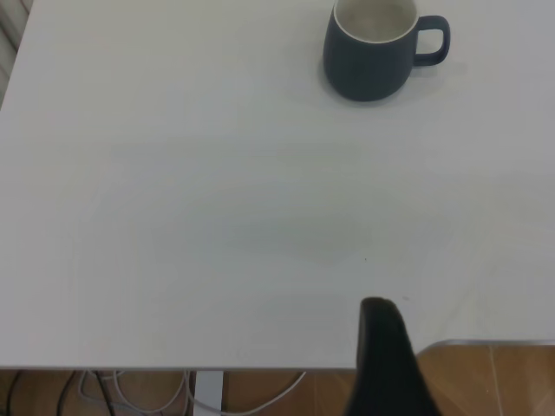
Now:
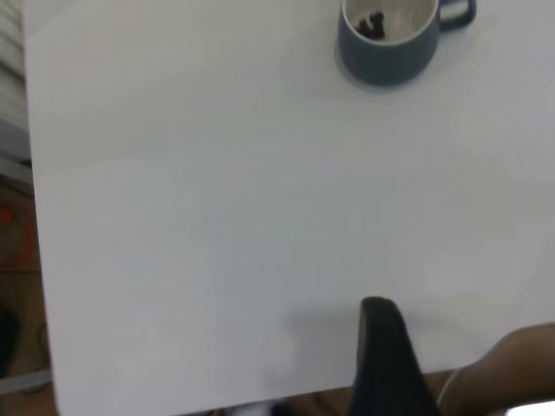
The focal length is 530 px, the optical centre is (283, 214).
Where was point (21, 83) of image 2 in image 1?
[15, 54]
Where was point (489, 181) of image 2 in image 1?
[443, 196]
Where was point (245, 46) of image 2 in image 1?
[239, 47]
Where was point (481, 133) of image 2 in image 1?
[441, 154]
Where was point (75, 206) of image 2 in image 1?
[32, 149]
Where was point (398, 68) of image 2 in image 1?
[374, 78]
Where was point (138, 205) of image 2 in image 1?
[97, 160]
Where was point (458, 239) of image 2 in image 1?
[406, 242]
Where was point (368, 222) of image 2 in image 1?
[323, 212]
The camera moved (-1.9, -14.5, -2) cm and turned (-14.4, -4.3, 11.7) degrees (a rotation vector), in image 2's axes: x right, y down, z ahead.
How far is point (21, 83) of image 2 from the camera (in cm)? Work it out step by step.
In image 1: (15, 54)
Lens distortion: small
Without the rotation = (15, 54) rotated by (14.4, 4.3, -11.7) degrees = (-3, -35)
Disparity in y = -35 − 83 = -118 px
Pixels from centre = -35 − 214 = -249 px
Depth = (focal length × move down − pixels from centre × move ahead) / disparity = (530 × (-14.5) − (-249) × (-2)) / (-118) = (-7685 − 498) / (-118) = -8183 / (-118) = 69.3 cm
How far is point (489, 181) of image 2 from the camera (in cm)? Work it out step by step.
In image 1: (443, 196)
Lens distortion: small
Without the rotation = (443, 196) rotated by (14.4, 4.3, -11.7) degrees = (475, 17)
Disparity in y = 17 − 181 = -164 px
Pixels from centre = 17 − 214 = -197 px
Depth = (focal length × move down − pixels from centre × move ahead) / disparity = (530 × (-14.5) − (-197) × (-2)) / (-164) = (-7685 − 394) / (-164) = -8079 / (-164) = 49.3 cm
